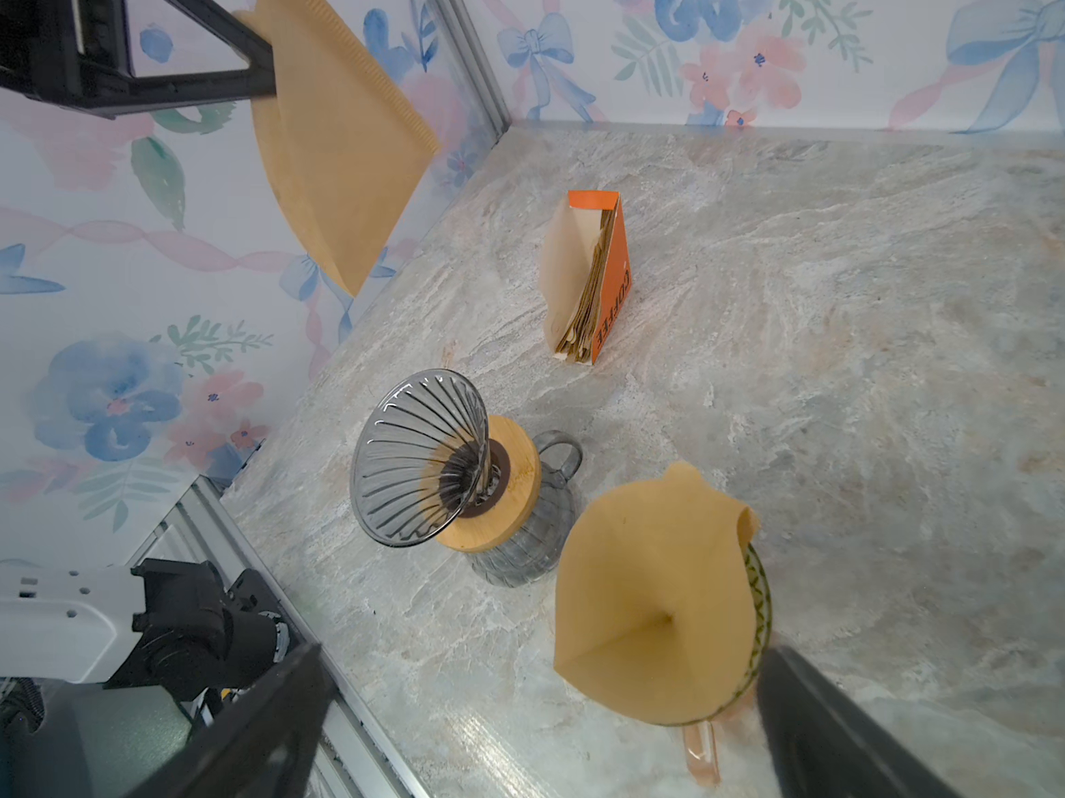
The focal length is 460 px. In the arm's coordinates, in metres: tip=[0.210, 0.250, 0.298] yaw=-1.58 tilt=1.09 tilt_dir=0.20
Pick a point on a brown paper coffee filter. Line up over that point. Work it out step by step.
Brown paper coffee filter: pixel (334, 142)
Spot straight below the gripper: (646, 700)
Error right in the image: about -0.102 m
Error up in the image: about 0.223 m
Image right, in the arm's axes = (cos(yaw), sin(yaw)) = (cos(-1.58), sin(-1.58)) = (-0.009, -1.000)
Image up, in the arm's axes = (-sin(yaw), cos(yaw)) = (1.000, -0.009)
Move = error right * image right + error up * image up = -0.102 * (-0.009, -1.000) + 0.223 * (1.000, -0.009) = (0.224, 0.100) m
Goal = tip + move = (0.210, 0.250) + (0.224, 0.100) = (0.434, 0.350) m
Length of the move = sqrt(0.224^2 + 0.100^2) = 0.245 m
Lined up to begin with (within 0.02 m)? 0.245 >= 0.02, so no
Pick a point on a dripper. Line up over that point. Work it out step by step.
Dripper: pixel (411, 458)
Spot straight below the gripper: (646, 700)
Error right in the image: about -0.159 m
Error up in the image: about 0.150 m
Image right, in the arm's axes = (cos(yaw), sin(yaw)) = (cos(-1.58), sin(-1.58)) = (-0.009, -1.000)
Image up, in the arm's axes = (-sin(yaw), cos(yaw)) = (1.000, -0.009)
Move = error right * image right + error up * image up = -0.159 * (-0.009, -1.000) + 0.150 * (1.000, -0.009) = (0.151, 0.158) m
Goal = tip + move = (0.210, 0.250) + (0.151, 0.158) = (0.361, 0.408) m
Length of the move = sqrt(0.151^2 + 0.158^2) = 0.219 m
Lined up to begin with (within 0.02 m)? 0.219 >= 0.02, so no
